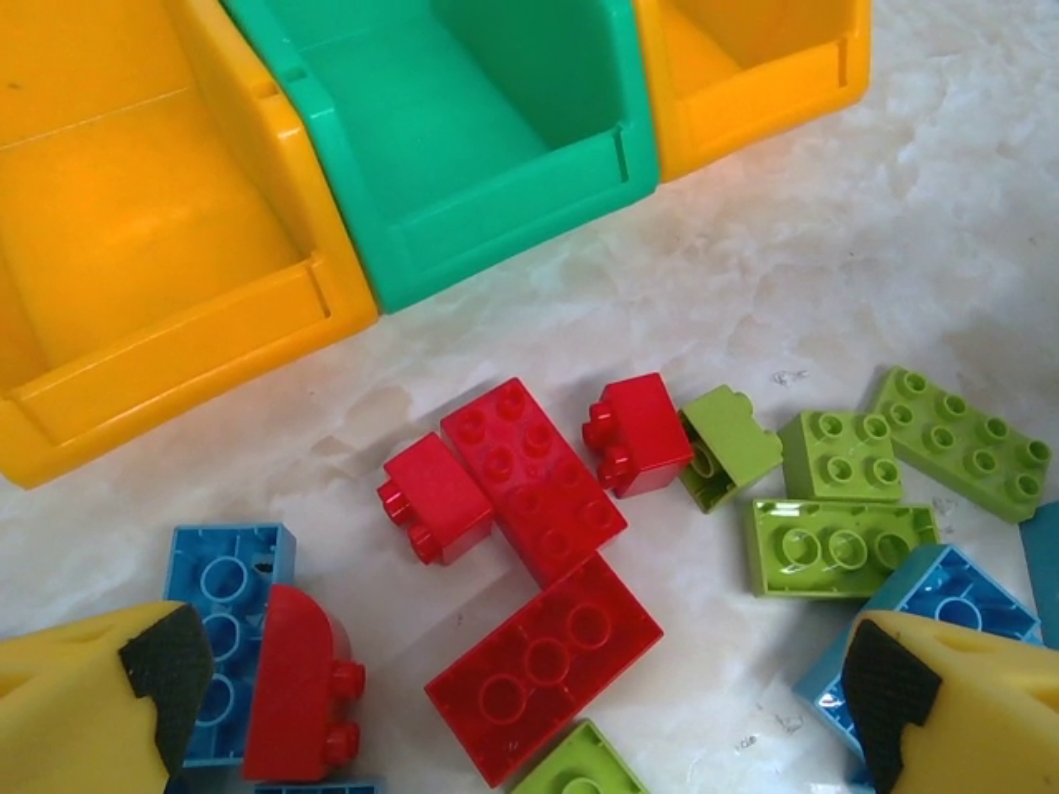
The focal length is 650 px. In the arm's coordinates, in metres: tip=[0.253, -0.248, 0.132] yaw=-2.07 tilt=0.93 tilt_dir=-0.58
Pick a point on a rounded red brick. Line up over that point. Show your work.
Rounded red brick: pixel (298, 679)
Going straight down, the gripper lands at: (486, 686)
Error right in the image ~ -0.050 m
Error up in the image ~ 0.000 m
Image right, in the arm's axes = (cos(yaw), sin(yaw)) = (cos(-2.07), sin(-2.07)) = (-0.479, -0.878)
Image up, in the arm's axes = (-sin(yaw), cos(yaw)) = (0.878, -0.479)
Move = error right * image right + error up * image up = -0.050 * (-0.479, -0.878) + 0.000 * (0.878, -0.479) = (0.024, 0.044) m
Goal = tip + move = (0.253, -0.248) + (0.024, 0.044) = (0.277, -0.204) m
Length of the move = sqrt(0.024**2 + 0.044**2) = 0.050 m
Already lined up (within 0.02 m)? 0.050 >= 0.02, so no
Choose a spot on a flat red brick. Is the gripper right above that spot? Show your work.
Flat red brick: pixel (546, 662)
Going straight down, the gripper lands at: (486, 686)
Error right in the image ~ 0.017 m
Error up in the image ~ 0.006 m
Image right, in the arm's axes = (cos(yaw), sin(yaw)) = (cos(-2.07), sin(-2.07)) = (-0.479, -0.878)
Image up, in the arm's axes = (-sin(yaw), cos(yaw)) = (0.878, -0.479)
Move = error right * image right + error up * image up = 0.017 * (-0.479, -0.878) + 0.006 * (0.878, -0.479) = (-0.003, -0.018) m
Goal = tip + move = (0.253, -0.248) + (-0.003, -0.018) = (0.250, -0.266) m
Length of the move = sqrt((-0.003)**2 + (-0.018)**2) = 0.018 m
Lined up (within 0.02 m)? 0.018 < 0.02, so yes
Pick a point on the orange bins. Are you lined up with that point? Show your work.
Orange bins: pixel (149, 232)
Going straight down, the gripper lands at: (486, 686)
Error right in the image ~ -0.140 m
Error up in the image ~ 0.167 m
Image right, in the arm's axes = (cos(yaw), sin(yaw)) = (cos(-2.07), sin(-2.07)) = (-0.479, -0.878)
Image up, in the arm's axes = (-sin(yaw), cos(yaw)) = (0.878, -0.479)
Move = error right * image right + error up * image up = -0.140 * (-0.479, -0.878) + 0.167 * (0.878, -0.479) = (0.214, 0.043) m
Goal = tip + move = (0.253, -0.248) + (0.214, 0.043) = (0.467, -0.205) m
Length of the move = sqrt(0.214**2 + 0.043**2) = 0.218 m
Lined up (within 0.02 m)? 0.218 >= 0.02, so no
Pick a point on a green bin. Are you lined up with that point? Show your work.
Green bin: pixel (447, 133)
Going straight down, the gripper lands at: (486, 686)
Error right in the image ~ -0.023 m
Error up in the image ~ 0.231 m
Image right, in the arm's axes = (cos(yaw), sin(yaw)) = (cos(-2.07), sin(-2.07)) = (-0.479, -0.878)
Image up, in the arm's axes = (-sin(yaw), cos(yaw)) = (0.878, -0.479)
Move = error right * image right + error up * image up = -0.023 * (-0.479, -0.878) + 0.231 * (0.878, -0.479) = (0.214, -0.090) m
Goal = tip + move = (0.253, -0.248) + (0.214, -0.090) = (0.467, -0.338) m
Length of the move = sqrt(0.214**2 + (-0.090)**2) = 0.232 m
Lined up (within 0.02 m)? 0.232 >= 0.02, so no
